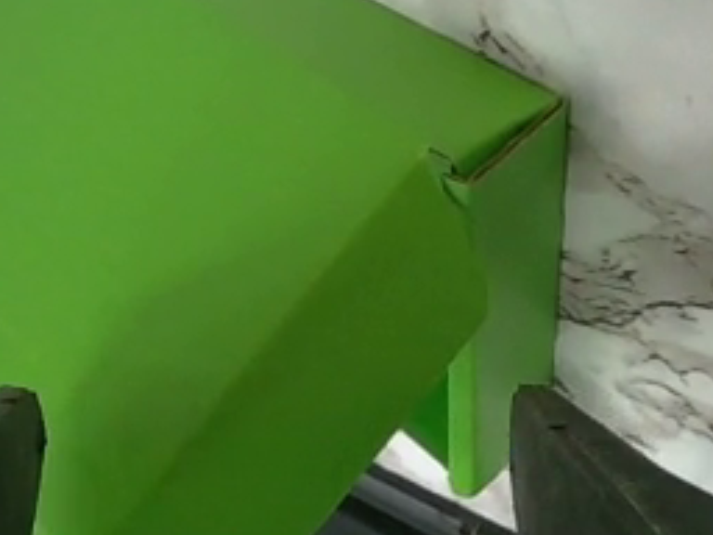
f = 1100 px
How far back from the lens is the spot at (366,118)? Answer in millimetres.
Estimated at 163 millimetres.

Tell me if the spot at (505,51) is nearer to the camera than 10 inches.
Yep

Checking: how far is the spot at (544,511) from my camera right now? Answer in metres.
Approximately 0.13 metres.

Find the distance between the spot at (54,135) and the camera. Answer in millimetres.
Depth: 187 millimetres.

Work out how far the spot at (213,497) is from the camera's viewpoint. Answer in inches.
Around 6 inches.

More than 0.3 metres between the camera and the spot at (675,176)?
Nope

